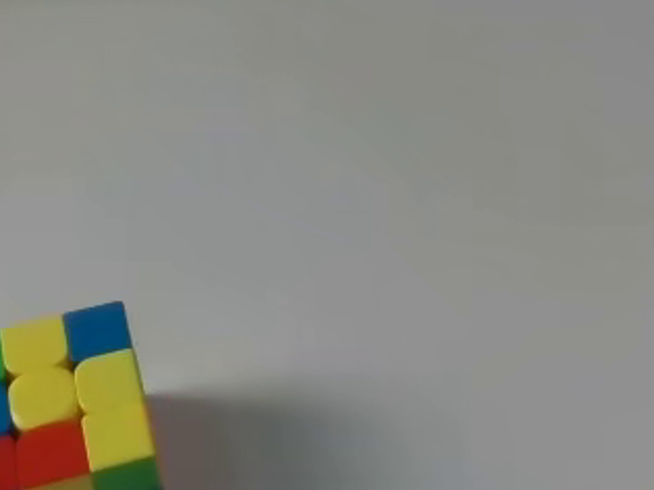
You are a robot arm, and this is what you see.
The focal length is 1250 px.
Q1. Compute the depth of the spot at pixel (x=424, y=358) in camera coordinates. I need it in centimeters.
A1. 43.4cm.

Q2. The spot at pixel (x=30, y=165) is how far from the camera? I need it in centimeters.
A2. 48.8cm.

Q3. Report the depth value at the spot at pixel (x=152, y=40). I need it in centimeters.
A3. 53.2cm.

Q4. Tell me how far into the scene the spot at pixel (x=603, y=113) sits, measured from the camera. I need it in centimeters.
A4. 50.7cm.

